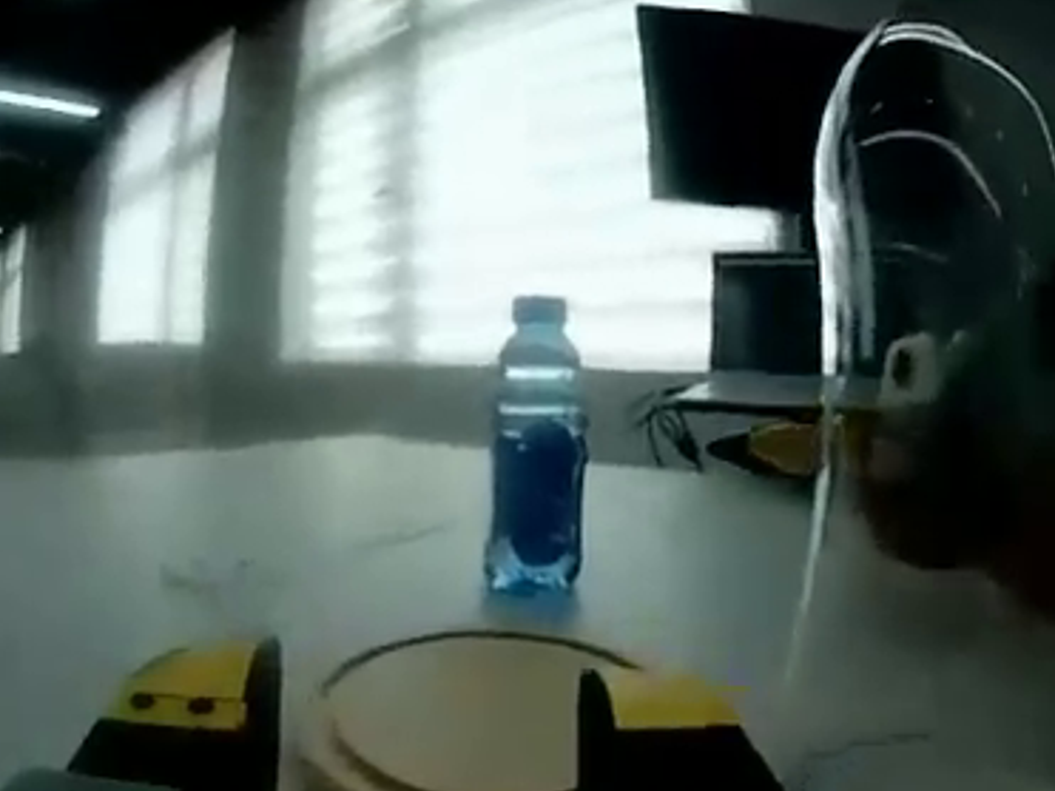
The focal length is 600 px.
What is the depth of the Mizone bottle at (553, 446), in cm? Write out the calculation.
True span: about 6.5 cm
Edge pixels: (493, 443), (587, 448)
Span in the image = sqrt((587 - 493)^2 + (448 - 443)^2) = 94 px
Depth = focal length * true span / span in the image = 600 * 6.5 / 94 = 41.5 cm
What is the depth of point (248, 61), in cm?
254.5
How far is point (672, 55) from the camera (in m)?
0.865
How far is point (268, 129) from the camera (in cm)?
238.8
